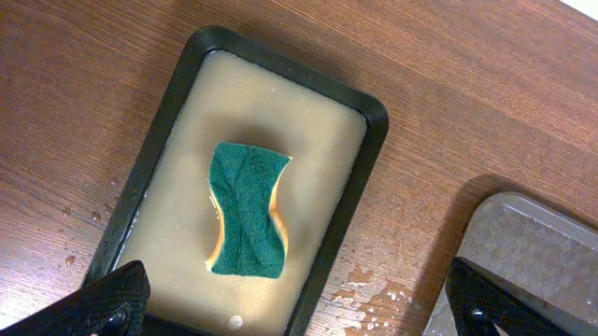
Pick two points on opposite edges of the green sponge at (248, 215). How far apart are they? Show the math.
True size ~ 11.4 cm
Opposite edges: (246, 274), (251, 146)
Apparent size = sqrt((251 - 246)**2 + (274 - 146)**2) = 128 px
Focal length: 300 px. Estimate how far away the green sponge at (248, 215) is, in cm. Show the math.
Depth = focal length * true size / apparent size = 300 * 11.4 / 128 = 26.7 cm
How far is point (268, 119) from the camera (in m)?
0.297
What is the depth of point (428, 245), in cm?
32.6
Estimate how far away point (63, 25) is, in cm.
27.9
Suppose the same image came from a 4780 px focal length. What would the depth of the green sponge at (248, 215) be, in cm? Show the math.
Depth = focal length * true size / apparent size = 4780 * 11.4 / 128 = 425.7 cm
